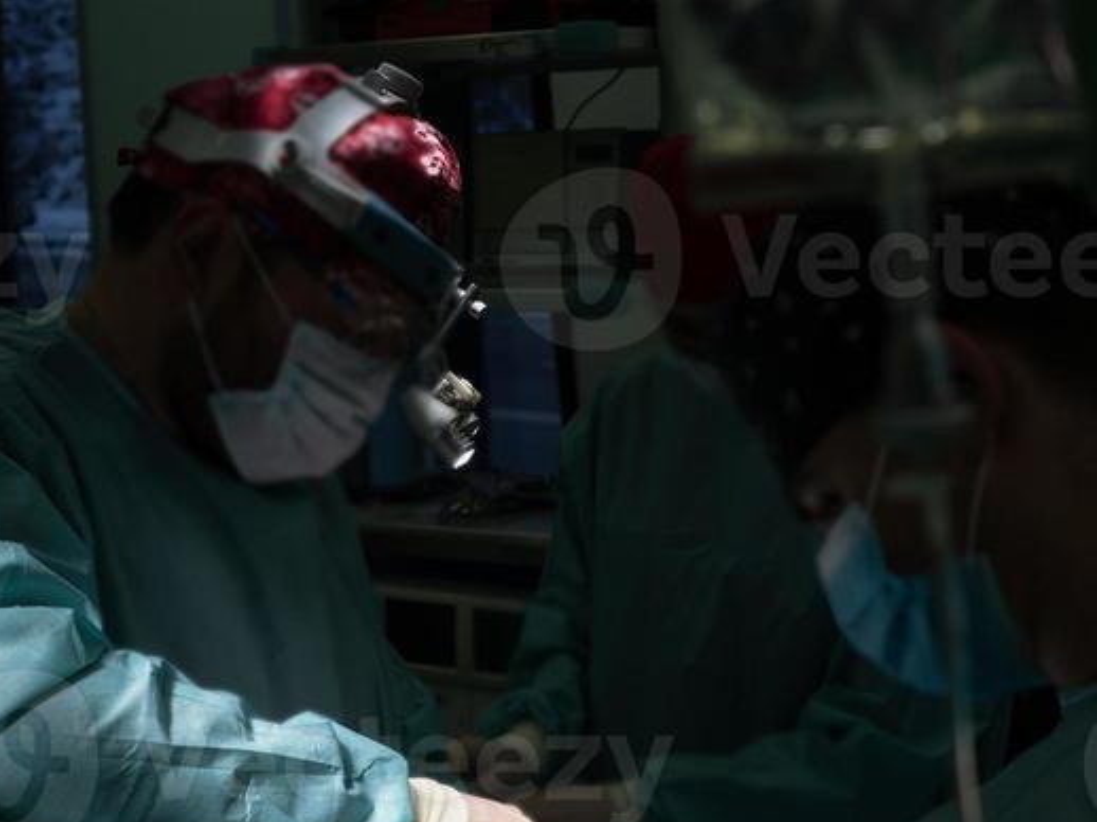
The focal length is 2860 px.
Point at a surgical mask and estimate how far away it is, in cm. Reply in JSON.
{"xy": [911, 611], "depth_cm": 146.5}
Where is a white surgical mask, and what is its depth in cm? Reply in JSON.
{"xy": [299, 403], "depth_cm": 180.6}
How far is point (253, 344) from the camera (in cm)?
179.8
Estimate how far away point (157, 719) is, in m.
1.648
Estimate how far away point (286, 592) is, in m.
1.904
